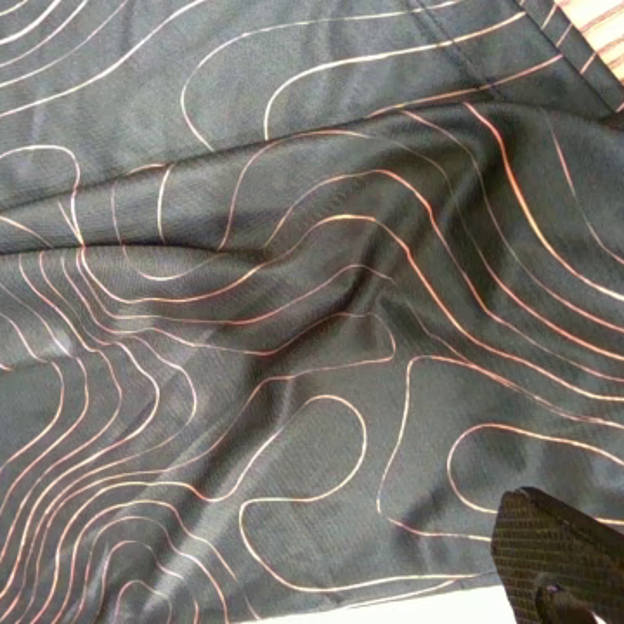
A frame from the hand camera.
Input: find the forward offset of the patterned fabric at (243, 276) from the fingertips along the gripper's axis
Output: Roughly 11.1 cm.
